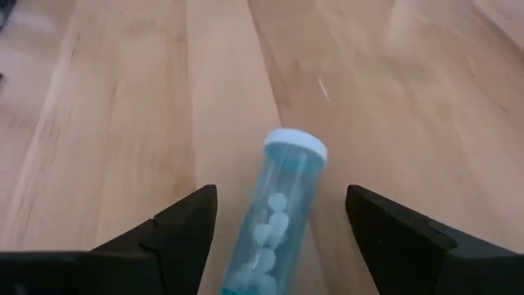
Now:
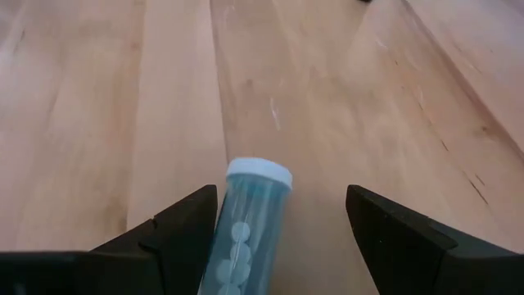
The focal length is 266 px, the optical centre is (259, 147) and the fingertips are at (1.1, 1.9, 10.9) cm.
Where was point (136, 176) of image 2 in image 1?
[199, 160]
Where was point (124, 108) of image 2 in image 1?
[179, 98]
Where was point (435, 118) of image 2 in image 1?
[489, 84]
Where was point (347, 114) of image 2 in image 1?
[396, 86]
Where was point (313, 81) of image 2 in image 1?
[358, 57]
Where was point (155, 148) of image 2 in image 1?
[213, 132]
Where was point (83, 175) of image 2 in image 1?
[149, 164]
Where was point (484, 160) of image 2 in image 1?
out of view
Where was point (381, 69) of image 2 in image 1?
[426, 41]
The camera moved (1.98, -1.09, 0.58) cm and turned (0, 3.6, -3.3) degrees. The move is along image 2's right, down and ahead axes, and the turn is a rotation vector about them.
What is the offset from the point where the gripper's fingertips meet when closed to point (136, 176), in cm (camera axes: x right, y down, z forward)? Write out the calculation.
In image 1: (199, 160)
Lens distortion: small
With the camera's turn undone = (199, 160) rotated by (0, -3.6, 3.3) degrees = (181, 156)
Shift in x = 181 - 136 = 45 px
Pixels from centre = 181 - 259 = -78 px
Depth = (focal length * move right - pixels from centre * move ahead) / shift = (266 * 1.98 - (-78) * 0.58) / 45 = (526.68 - (-45.24)) / 45 = 571.92 / 45 = 12.7 cm
Right of the camera = (x - centre x) * depth / focal length = (136 - 259) * 12.7 / 266 = -5.9 cm
Down from the camera = (y - centre y) * depth / focal length = (176 - 147) * 12.7 / 266 = 1.4 cm
Offset = (right, down, depth) - fingertips = (-5.9, 1.4, 12.7) - (1.1, 1.9, 10.9) = (-7.0, -0.5, 1.8) cm
If I closed now, would that point be between the fingertips? no
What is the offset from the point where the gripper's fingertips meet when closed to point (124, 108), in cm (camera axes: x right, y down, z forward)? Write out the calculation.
In image 1: (179, 98)
Lens distortion: small
With the camera's turn undone = (179, 98) rotated by (0, -3.6, 3.3) degrees = (163, 92)
Shift in x = 163 - 124 = 39 px
Pixels from centre = 163 - 259 = -96 px
Depth = (focal length * move right - pixels from centre * move ahead) / shift = (266 * 1.98 - (-96) * 0.58) / 39 = (526.68 - (-55.68)) / 39 = 582.36 / 39 = 14.9 cm
Right of the camera = (x - centre x) * depth / focal length = (124 - 259) * 14.9 / 266 = -7.6 cm
Down from the camera = (y - centre y) * depth / focal length = (108 - 147) * 14.9 / 266 = -2.2 cm
Offset = (right, down, depth) - fingertips = (-7.6, -2.2, 14.9) - (1.1, 1.9, 10.9) = (-8.7, -4.1, 4.0) cm
If I closed now, would that point be between the fingertips? no
